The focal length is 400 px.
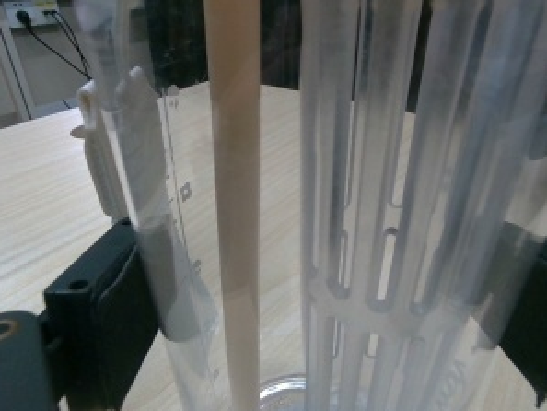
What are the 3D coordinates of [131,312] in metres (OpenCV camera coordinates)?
(-0.027, 0.020, 0.077)

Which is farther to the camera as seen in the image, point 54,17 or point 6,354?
point 54,17

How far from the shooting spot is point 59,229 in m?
0.253

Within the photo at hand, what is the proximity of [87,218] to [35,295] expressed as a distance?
7.0cm

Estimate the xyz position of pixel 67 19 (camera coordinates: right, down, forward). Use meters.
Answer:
(-0.736, -0.665, 1.437)

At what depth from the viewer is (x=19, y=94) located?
4.468ft

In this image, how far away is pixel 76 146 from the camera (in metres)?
0.363

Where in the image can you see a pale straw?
(234, 203)

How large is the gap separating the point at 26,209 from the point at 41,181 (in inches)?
1.60

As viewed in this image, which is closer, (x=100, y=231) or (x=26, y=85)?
(x=100, y=231)

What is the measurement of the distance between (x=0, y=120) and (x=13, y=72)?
0.163 m

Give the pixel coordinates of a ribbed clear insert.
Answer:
(374, 211)

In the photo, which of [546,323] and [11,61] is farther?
[11,61]

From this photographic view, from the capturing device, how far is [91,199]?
0.928ft

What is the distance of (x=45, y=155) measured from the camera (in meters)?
0.349

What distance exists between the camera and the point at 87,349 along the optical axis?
2.67 inches

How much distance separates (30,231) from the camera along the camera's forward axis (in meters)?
0.251

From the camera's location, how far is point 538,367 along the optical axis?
74 millimetres
